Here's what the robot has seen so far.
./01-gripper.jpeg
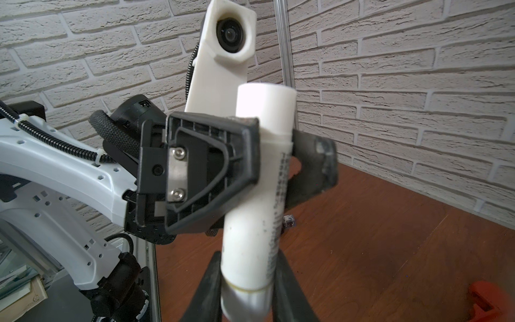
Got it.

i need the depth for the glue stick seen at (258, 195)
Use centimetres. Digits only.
6.4
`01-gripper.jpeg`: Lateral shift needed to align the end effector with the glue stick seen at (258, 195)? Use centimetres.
right by 0.5
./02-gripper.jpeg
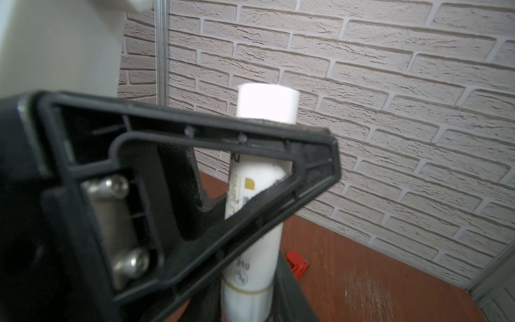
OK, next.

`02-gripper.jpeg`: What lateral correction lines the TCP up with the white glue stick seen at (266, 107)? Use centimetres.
right by 0.8
